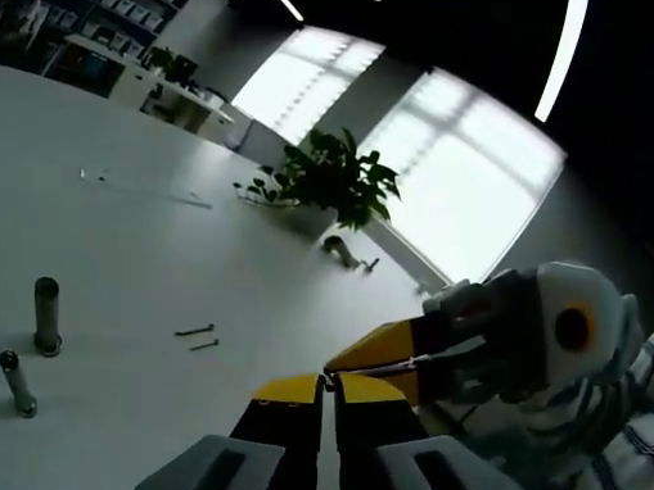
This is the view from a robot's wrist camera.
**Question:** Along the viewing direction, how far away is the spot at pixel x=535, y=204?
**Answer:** Around 196.3 centimeters

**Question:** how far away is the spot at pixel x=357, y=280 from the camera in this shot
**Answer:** Around 85.1 centimeters

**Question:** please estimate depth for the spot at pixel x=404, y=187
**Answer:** Around 249.4 centimeters

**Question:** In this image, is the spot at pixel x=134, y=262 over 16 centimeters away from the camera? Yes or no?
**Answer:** Yes

